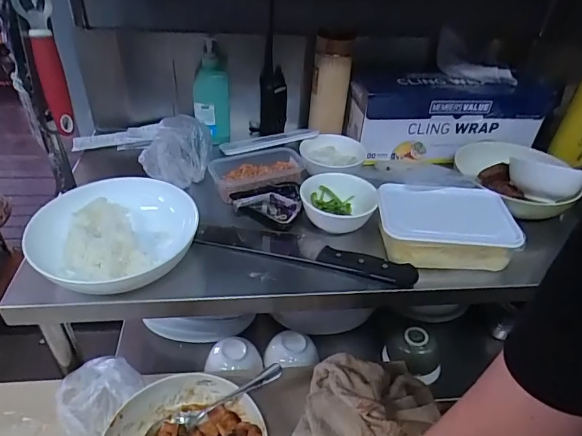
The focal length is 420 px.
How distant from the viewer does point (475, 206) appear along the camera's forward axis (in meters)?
0.605

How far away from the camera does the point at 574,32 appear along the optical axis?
35.51 inches

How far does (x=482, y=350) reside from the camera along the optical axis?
98.8cm

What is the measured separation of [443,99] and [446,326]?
516 mm

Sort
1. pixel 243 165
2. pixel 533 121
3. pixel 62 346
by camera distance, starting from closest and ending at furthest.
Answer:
1. pixel 62 346
2. pixel 243 165
3. pixel 533 121

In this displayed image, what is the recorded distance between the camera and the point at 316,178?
2.159 ft

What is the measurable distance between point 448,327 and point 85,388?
2.521 ft

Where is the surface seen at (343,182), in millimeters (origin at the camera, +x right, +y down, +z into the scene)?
(82, -57, 667)

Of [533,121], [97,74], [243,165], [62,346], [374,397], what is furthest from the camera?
[97,74]

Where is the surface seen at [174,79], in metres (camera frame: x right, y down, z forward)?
(-0.259, -0.308, 0.916)

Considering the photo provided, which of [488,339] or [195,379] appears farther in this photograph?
[488,339]

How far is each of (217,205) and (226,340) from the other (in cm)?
29.3

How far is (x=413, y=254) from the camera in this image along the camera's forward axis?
1.893 feet

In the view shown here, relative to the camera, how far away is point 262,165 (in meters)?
0.734

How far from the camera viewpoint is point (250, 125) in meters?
0.936

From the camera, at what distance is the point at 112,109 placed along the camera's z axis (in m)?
1.052

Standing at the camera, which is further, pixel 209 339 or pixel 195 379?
pixel 209 339

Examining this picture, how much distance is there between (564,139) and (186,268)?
744 mm

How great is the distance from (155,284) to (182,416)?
18.8cm

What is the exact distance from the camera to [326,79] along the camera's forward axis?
0.788m

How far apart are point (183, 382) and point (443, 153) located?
62.4 cm

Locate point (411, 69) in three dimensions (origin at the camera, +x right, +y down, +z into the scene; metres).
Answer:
(0.244, -0.302, 0.860)

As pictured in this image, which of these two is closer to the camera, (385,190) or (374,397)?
(374,397)
